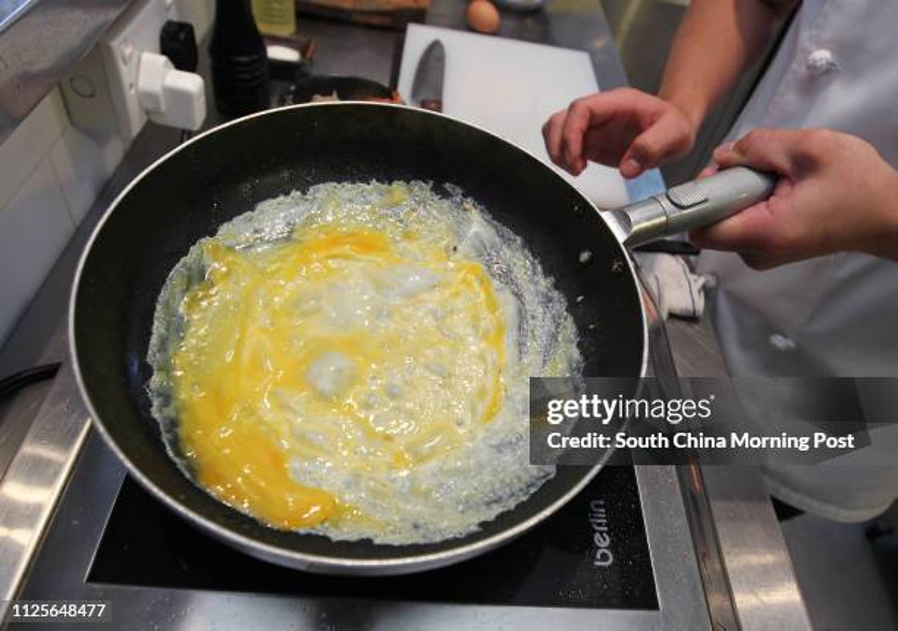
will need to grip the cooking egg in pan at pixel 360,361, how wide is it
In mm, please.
Approximately 239 mm.
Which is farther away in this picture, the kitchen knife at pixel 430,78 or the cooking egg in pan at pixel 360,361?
The kitchen knife.
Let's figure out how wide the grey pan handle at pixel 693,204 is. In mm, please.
Approximately 26 mm.
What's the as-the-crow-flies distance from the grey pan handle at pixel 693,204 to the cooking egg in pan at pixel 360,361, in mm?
Approximately 205 mm.
